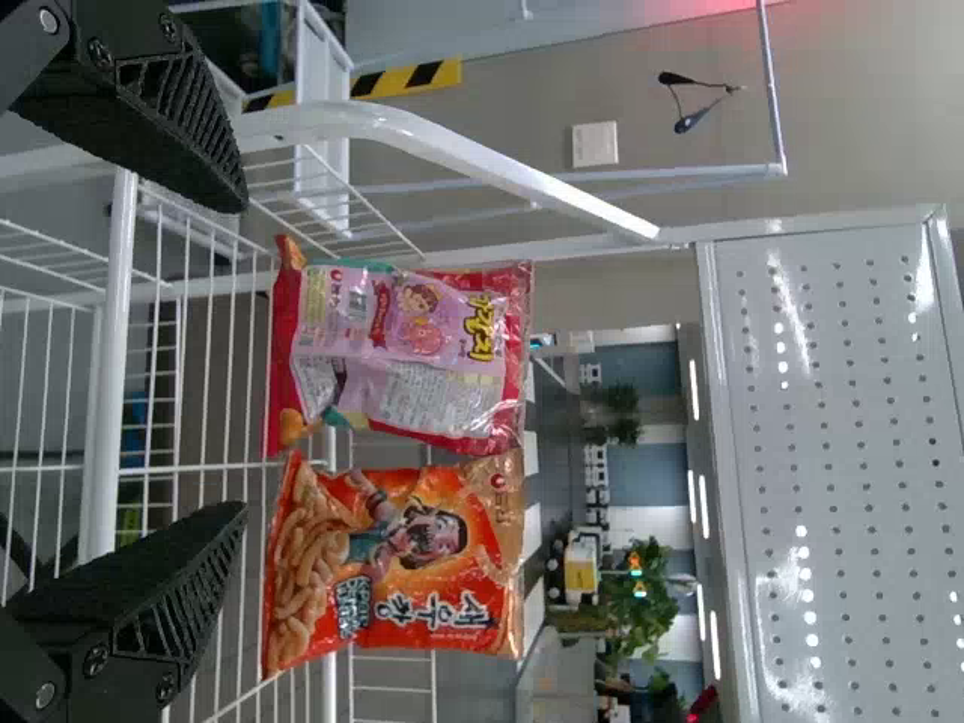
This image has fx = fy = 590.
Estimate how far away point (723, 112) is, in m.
1.510
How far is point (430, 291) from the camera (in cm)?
49.1
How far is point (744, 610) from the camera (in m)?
0.455
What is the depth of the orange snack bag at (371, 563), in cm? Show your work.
True size: about 19.8 cm
Opposite edges: (265, 564), (519, 562)
Size in pixels = sqrt((519 - 265)^2 + (564 - 562)^2) = 254 px
Depth = focal length * true size / size in pixels = 590 * 19.8 / 254 = 46.0 cm
